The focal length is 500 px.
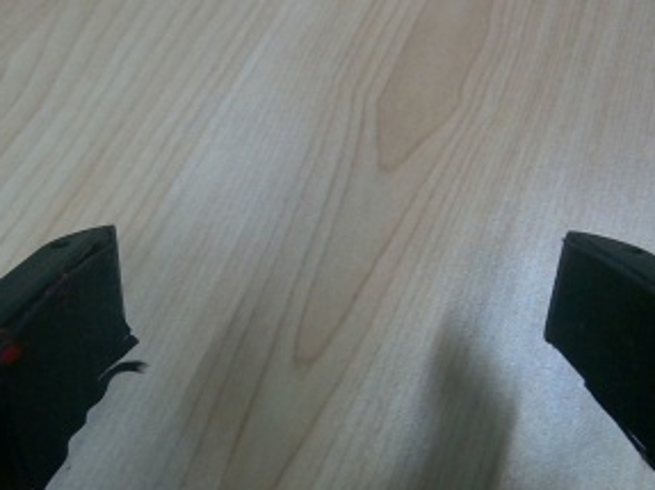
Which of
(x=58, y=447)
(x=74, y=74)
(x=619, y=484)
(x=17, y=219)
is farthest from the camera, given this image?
(x=74, y=74)

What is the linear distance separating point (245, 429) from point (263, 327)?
0.02m

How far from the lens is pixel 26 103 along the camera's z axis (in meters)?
0.15

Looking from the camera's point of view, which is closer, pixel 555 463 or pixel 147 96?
pixel 555 463

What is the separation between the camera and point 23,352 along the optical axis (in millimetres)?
61

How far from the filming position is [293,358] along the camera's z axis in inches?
4.64

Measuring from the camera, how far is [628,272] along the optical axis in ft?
0.25

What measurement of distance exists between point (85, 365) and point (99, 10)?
142 millimetres

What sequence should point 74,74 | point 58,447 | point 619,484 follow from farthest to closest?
point 74,74 → point 619,484 → point 58,447

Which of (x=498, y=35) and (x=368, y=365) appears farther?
(x=498, y=35)

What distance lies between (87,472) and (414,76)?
0.14 m

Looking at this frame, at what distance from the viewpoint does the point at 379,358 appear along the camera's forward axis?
0.12 metres

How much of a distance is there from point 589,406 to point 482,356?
25mm

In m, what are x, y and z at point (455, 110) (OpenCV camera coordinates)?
(0.037, -0.040, 0.149)

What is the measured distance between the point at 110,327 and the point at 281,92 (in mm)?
94

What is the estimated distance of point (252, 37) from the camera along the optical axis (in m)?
0.16

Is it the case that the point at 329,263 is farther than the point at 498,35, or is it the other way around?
the point at 498,35

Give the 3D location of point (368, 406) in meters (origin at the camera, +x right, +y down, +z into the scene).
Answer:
(0.009, 0.037, 0.114)

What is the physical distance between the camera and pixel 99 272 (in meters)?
0.08

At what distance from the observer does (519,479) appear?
109 mm

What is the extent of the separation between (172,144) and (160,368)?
65 mm

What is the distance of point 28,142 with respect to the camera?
5.62 inches

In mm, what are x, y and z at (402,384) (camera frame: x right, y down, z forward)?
(17, 32, 116)
